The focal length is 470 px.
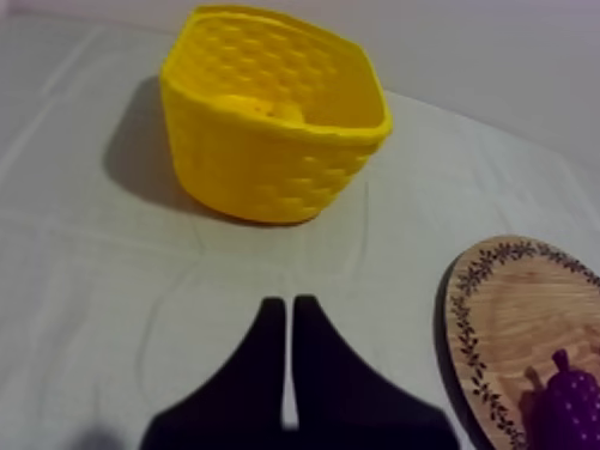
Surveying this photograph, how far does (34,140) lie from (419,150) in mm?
471

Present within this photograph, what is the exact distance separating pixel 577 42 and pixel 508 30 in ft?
0.45

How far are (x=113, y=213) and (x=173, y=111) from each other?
0.10 metres

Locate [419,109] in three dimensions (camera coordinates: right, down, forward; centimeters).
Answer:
(18.9, -18.1, 69.6)

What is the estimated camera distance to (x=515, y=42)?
64.1 centimetres

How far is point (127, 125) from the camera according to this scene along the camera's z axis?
18.15 inches

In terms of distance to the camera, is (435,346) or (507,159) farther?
(507,159)

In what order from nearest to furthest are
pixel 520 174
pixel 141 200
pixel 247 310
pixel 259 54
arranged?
pixel 247 310 < pixel 141 200 < pixel 259 54 < pixel 520 174

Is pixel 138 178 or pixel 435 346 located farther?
pixel 138 178

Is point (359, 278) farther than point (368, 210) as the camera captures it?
No

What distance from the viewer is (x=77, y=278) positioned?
0.31 m

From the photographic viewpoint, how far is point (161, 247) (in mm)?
356

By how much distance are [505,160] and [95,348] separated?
62.5 cm

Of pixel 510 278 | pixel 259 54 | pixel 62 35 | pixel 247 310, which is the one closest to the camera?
pixel 247 310

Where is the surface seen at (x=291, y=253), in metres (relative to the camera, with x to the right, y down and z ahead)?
(-0.007, 0.024, 0.395)

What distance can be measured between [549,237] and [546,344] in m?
0.20

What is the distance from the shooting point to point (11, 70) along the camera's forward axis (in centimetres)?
48.1

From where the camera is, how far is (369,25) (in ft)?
2.10

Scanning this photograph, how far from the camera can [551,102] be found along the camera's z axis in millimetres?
702

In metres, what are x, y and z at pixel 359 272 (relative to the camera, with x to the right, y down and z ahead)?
(0.052, 0.041, 0.403)

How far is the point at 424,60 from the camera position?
67.3 centimetres

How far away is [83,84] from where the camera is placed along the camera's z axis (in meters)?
0.50

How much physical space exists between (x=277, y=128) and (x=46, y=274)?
0.652 feet
